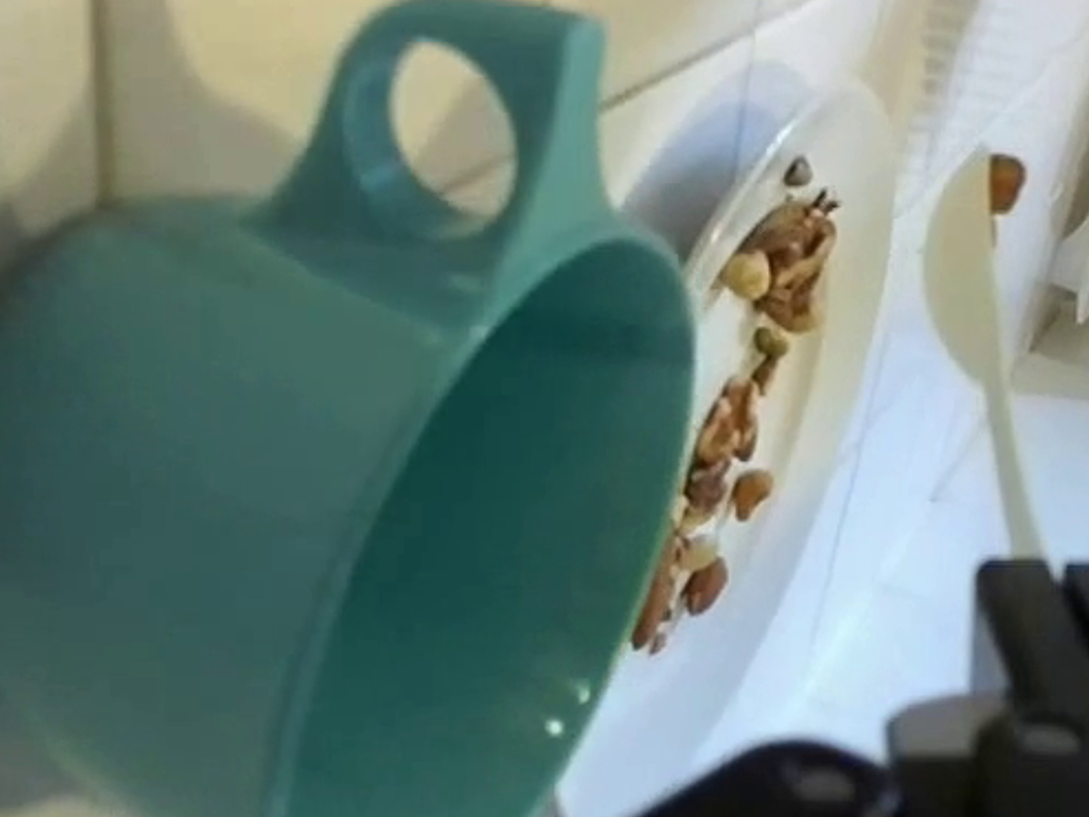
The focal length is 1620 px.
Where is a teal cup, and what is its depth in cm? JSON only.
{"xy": [299, 458], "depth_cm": 15.9}
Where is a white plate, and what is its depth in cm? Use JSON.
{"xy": [672, 685], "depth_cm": 48.0}
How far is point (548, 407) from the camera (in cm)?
22.6
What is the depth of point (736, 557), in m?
0.498
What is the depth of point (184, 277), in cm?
17.9
